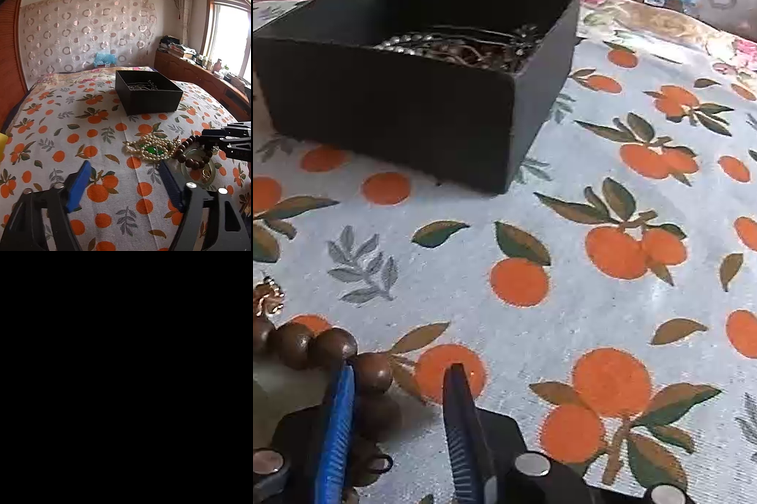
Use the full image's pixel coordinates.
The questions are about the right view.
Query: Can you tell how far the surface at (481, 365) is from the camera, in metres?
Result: 0.138 metres
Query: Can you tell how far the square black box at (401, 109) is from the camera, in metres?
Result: 0.168 metres
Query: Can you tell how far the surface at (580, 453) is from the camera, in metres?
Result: 0.123 metres
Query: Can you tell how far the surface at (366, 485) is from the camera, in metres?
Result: 0.108 metres
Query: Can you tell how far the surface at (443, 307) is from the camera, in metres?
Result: 0.150 metres
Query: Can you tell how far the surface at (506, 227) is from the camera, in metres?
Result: 0.176 metres
